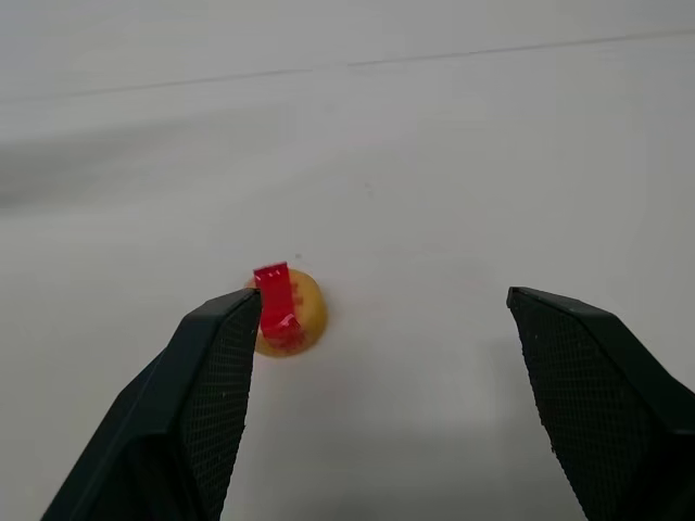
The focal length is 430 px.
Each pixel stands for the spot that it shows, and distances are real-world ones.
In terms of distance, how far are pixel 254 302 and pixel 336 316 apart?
59 millimetres

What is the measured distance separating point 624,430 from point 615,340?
0.014 meters

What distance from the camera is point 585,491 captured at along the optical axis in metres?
0.070

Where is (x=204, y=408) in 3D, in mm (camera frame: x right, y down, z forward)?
(-21, 22, 65)

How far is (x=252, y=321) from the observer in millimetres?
92

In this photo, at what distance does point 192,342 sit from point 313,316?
6.9 centimetres

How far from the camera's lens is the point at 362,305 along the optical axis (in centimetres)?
15.1

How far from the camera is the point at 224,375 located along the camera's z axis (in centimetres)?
7.5

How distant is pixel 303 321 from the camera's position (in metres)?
0.133

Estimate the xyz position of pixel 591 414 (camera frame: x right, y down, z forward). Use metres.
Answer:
(0.041, 0.025, 0.070)

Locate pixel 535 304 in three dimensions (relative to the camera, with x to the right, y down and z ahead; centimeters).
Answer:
(4.0, 0.9, 9.0)

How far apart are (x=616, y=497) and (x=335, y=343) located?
0.089m

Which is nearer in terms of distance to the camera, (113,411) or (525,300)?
(113,411)

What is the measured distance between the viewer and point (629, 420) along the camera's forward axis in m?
0.062

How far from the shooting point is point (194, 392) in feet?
0.206

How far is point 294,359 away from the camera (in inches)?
5.43

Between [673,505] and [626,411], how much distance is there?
0.042 ft

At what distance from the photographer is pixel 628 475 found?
6.3 centimetres

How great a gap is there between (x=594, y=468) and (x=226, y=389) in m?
0.062

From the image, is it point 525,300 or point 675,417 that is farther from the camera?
point 525,300
